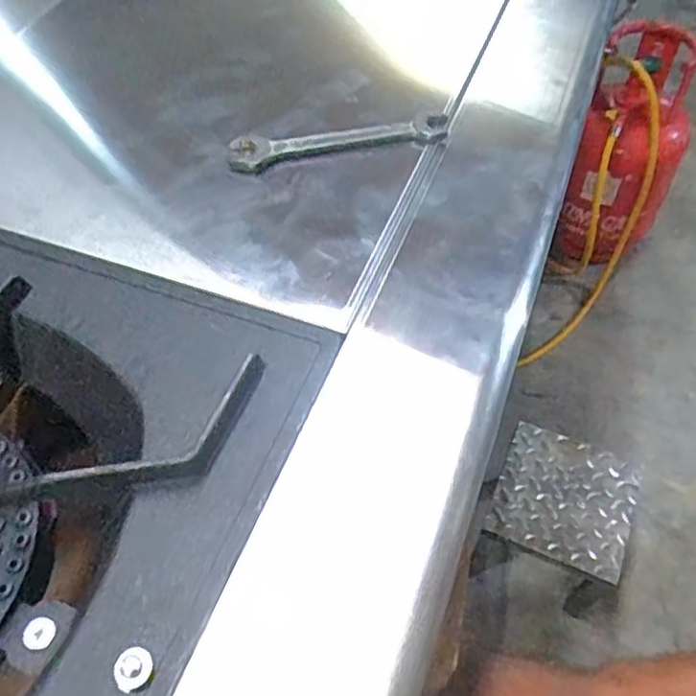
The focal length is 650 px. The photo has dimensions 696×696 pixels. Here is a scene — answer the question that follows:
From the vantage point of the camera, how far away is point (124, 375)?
275 mm

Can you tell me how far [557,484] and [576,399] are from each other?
1.479ft

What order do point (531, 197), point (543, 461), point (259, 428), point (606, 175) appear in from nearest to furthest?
1. point (259, 428)
2. point (531, 197)
3. point (543, 461)
4. point (606, 175)

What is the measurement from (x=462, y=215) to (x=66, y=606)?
24.8 centimetres

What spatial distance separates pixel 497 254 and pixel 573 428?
131.9 cm

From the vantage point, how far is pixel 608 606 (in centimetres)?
127.9

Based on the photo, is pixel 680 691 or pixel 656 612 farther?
pixel 656 612

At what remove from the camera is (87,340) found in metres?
0.285

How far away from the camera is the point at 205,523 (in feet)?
0.769

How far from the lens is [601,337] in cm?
168.2

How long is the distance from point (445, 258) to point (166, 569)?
186 millimetres

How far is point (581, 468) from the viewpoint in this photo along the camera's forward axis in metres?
1.183

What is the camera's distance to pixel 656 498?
1.451m

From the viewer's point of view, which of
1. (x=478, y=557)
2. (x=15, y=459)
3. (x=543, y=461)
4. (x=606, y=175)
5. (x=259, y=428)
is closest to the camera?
(x=259, y=428)

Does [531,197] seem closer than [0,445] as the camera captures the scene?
No

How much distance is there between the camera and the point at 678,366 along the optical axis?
65.20 inches

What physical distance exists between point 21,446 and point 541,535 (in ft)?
3.257

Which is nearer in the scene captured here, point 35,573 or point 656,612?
point 35,573

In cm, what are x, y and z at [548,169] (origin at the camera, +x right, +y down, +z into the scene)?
(11.0, -9.8, 35.6)

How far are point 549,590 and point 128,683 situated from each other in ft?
4.096

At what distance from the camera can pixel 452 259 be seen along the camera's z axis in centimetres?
31.2

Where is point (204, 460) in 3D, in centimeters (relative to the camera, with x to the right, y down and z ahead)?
(-5.4, 4.3, 24.7)

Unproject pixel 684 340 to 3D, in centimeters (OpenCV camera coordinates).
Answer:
(88.3, -1.9, 170.0)
